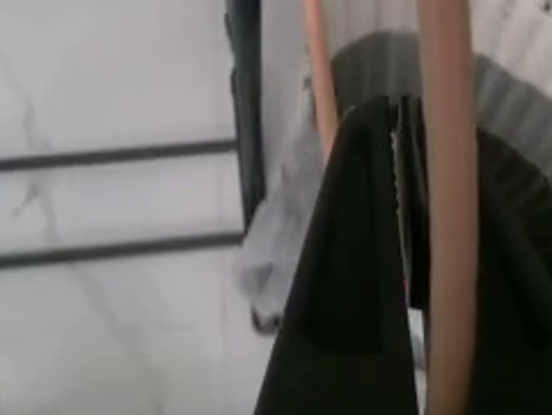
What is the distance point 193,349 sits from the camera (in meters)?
1.05

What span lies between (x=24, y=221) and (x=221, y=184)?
28.4 centimetres

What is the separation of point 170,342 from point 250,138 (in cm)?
36.8

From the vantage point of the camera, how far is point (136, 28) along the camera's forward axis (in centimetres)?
117.1

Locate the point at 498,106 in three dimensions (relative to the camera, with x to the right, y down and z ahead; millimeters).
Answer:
(276, -125, 894)

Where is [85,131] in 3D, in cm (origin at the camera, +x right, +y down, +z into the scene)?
(-28.3, -11.6, 112.8)

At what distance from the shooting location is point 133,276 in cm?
107.8

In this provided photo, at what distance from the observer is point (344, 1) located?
2.496 ft

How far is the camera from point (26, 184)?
1.11 meters

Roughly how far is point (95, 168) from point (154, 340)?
0.27 metres

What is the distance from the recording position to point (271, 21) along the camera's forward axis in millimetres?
1177

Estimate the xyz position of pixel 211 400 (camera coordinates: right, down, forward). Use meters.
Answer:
(-0.085, 0.258, 1.038)

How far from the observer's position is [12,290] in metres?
1.07

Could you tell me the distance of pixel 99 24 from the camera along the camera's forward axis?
117.1 cm

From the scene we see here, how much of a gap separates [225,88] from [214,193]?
6.69 inches

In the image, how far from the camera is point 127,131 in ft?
3.70
